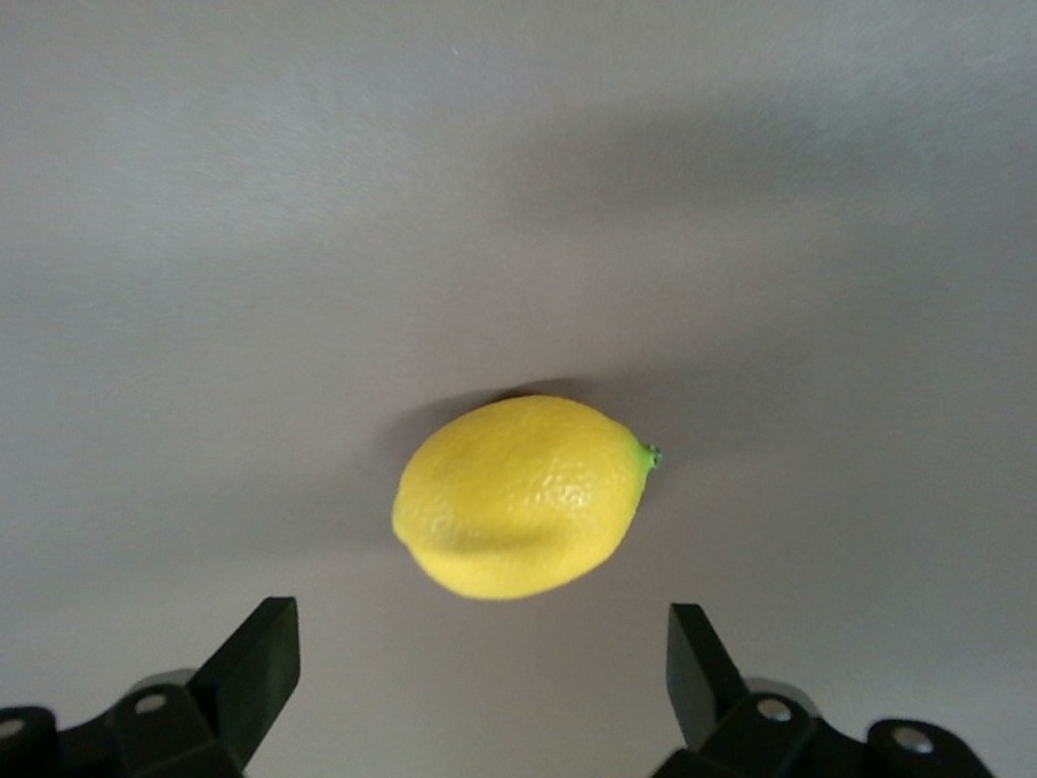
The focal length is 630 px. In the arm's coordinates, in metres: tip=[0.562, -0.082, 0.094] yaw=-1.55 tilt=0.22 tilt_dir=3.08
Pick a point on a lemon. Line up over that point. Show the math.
Lemon: at (520, 496)
Where the gripper would land: (491, 570)
Offset right in the picture ≈ 0.009 m
Offset up in the picture ≈ 0.024 m
Picture right, in the arm's axes = (cos(yaw), sin(yaw)) = (cos(-1.55), sin(-1.55)) = (0.021, -1.000)
Picture up, in the arm's axes = (-sin(yaw), cos(yaw)) = (1.000, 0.021)
Move = offset right × picture right + offset up × picture up = 0.009 × (0.021, -1.000) + 0.024 × (1.000, 0.021) = (0.024, -0.008) m
Goal = tip + move = (0.562, -0.082) + (0.024, -0.008) = (0.586, -0.090) m
Distance to move = √(0.024² + (-0.008)²) = 0.025 m
Lined up already (within 0.02 m)? 0.025 ≥ 0.02, so no
